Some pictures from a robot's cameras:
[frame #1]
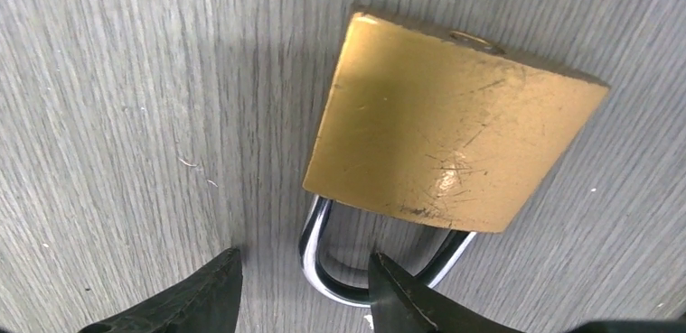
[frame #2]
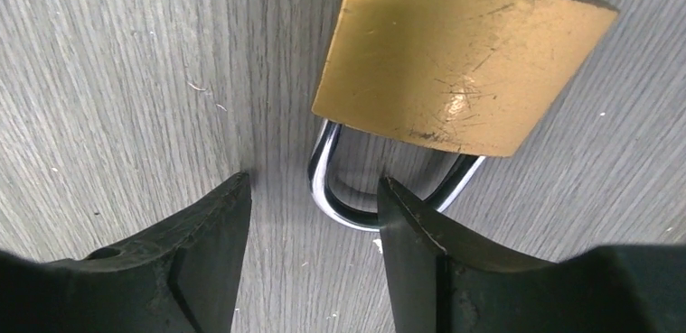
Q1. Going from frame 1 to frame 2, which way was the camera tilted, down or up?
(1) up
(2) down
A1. 2

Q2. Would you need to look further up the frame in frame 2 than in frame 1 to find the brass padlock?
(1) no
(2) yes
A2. 2

